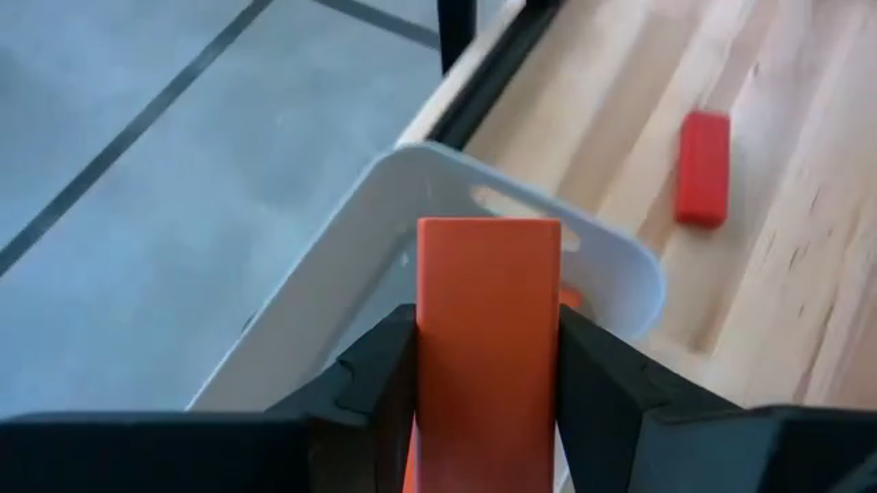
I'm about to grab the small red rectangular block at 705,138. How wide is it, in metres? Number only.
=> 0.03
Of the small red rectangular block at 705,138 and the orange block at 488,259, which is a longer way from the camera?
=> small red rectangular block
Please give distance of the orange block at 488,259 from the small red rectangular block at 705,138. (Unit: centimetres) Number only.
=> 25
